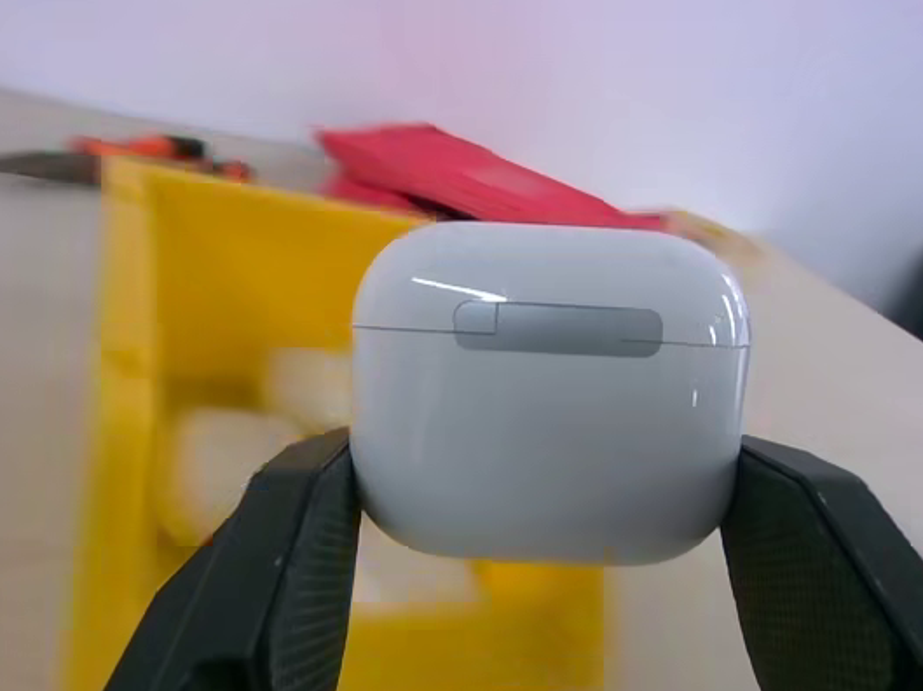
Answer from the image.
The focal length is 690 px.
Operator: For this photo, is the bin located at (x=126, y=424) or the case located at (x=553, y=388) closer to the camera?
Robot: the case
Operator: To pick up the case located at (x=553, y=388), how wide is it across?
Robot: 49 millimetres
